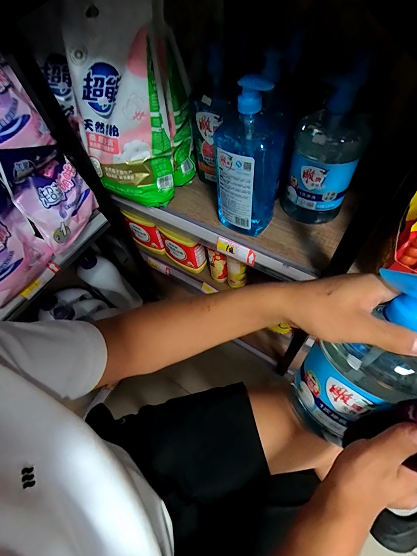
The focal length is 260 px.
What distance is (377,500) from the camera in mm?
231

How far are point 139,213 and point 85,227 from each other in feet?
0.49

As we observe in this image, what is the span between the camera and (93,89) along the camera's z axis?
1.620ft

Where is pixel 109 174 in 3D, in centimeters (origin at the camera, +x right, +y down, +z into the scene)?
(-22.0, -23.1, 57.0)

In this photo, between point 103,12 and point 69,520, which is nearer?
point 69,520

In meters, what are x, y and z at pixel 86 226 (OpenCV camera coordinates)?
(-0.298, -0.125, 0.628)

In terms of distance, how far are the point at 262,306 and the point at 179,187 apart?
486 mm

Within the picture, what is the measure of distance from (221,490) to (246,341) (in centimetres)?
63.9

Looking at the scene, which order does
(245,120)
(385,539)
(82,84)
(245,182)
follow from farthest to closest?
1. (385,539)
2. (82,84)
3. (245,182)
4. (245,120)

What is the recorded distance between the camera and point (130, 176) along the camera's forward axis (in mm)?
562

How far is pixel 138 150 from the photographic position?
0.52 meters

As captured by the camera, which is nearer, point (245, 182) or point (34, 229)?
point (245, 182)

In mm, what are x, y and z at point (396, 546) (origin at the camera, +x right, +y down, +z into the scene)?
(408, 582, 556)

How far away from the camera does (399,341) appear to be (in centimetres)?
21.9

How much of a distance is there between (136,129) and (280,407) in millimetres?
558

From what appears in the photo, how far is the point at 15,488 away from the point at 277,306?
10.17 inches

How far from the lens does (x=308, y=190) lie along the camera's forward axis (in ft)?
1.60

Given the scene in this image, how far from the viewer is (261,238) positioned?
545 millimetres

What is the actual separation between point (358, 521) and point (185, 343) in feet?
0.77

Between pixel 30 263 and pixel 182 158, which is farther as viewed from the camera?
pixel 182 158

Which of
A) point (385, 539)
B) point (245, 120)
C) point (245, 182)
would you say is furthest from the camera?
point (385, 539)

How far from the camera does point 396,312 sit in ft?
0.76

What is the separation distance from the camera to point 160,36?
429 millimetres
